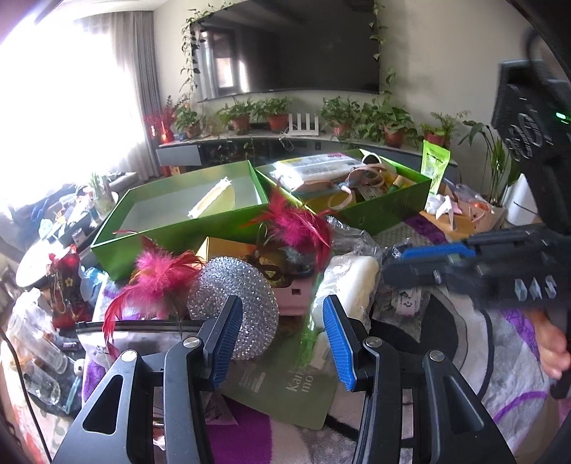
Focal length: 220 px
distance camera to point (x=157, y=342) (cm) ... 13
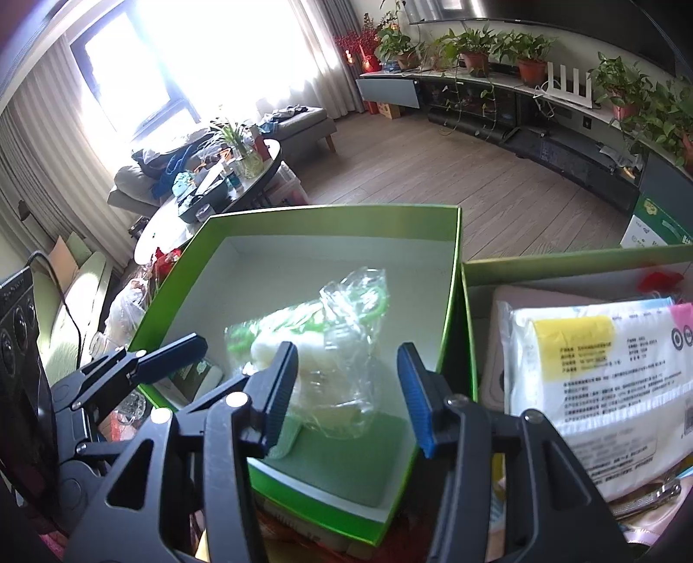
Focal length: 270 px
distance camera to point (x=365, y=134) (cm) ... 165
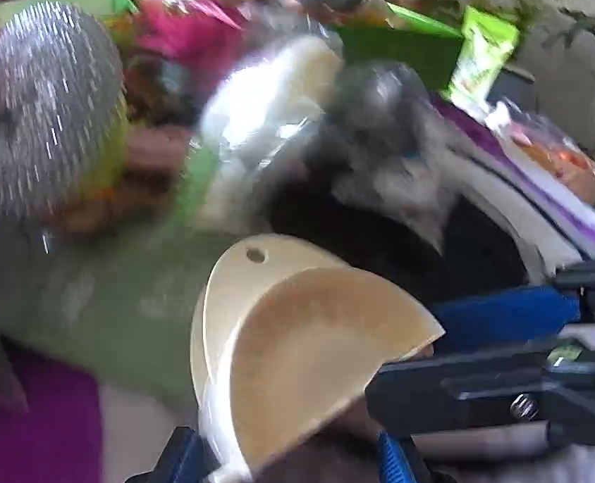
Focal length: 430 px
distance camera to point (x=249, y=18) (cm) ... 21
